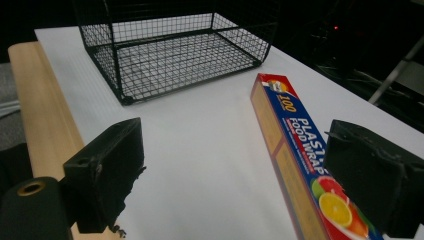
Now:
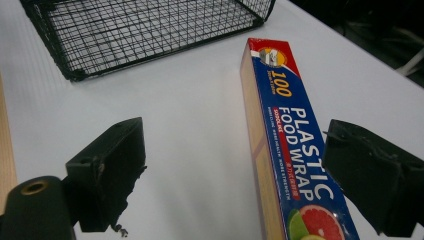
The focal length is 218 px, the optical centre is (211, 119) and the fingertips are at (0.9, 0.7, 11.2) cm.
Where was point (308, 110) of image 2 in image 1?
[309, 120]
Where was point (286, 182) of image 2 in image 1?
[304, 163]
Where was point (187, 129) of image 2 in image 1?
[218, 139]
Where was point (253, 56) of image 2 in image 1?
[264, 85]
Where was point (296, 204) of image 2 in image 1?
[313, 176]
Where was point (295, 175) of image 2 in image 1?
[309, 159]
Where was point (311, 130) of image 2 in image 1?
[314, 132]
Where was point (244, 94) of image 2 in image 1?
[257, 114]
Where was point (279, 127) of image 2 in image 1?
[292, 130]
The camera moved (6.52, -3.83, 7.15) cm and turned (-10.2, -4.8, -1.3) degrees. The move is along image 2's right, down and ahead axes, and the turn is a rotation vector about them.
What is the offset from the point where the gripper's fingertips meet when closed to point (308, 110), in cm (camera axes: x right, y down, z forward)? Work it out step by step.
Match in image 1: (309, 120)
Lens distortion: small
With the camera's turn undone = (309, 120) rotated by (10.2, 4.8, 1.3) degrees = (334, 83)
Parallax in y = 83 - 110 = -27 px
Pixels from centre = 83 - 119 = -36 px
Depth = (focal length × move down - pixels from centre × move ahead) / parallax = (218 × (-3.83) - (-36) × 7.15) / (-27) = (-834.94 - (-257.4)) / (-27) = -577.54 / (-27) = 21.4 cm
Right of the camera = (x - centre x) × depth / focal length = (308 - 211) × 21.4 / 218 = 9.5 cm
Down from the camera = (y - centre y) × depth / focal length = (110 - 119) × 21.4 / 218 = -0.9 cm
From the fingertips = (right, down, depth) - fingertips = (9.5, -0.9, 21.4) - (0.9, 0.7, 11.2) = (8.6, -1.6, 10.2) cm
Between the fingers? no
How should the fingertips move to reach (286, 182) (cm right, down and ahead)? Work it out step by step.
Match in image 1: (304, 163)
Lens distortion: small
With the camera's turn undone = (304, 163) rotated by (10.2, 4.8, 1.3) degrees = (324, 127)
Parallax in y = 127 - 182 = -55 px
Pixels from centre = 127 - 119 = 8 px
Depth = (focal length × move down - pixels from centre × move ahead) / parallax = (218 × (-3.83) - 8 × 7.15) / (-55) = (-834.94 - 57.2) / (-55) = -892.14 / (-55) = 16.2 cm
Right of the camera = (x - centre x) × depth / focal length = (286 - 211) × 16.2 / 218 = 5.6 cm
Down from the camera = (y - centre y) × depth / focal length = (182 - 119) × 16.2 / 218 = 4.7 cm
From the fingertips = (right, down, depth) - fingertips = (5.6, 4.7, 16.2) - (0.9, 0.7, 11.2) = (4.7, 4.0, 5.0) cm
Between the fingers? no
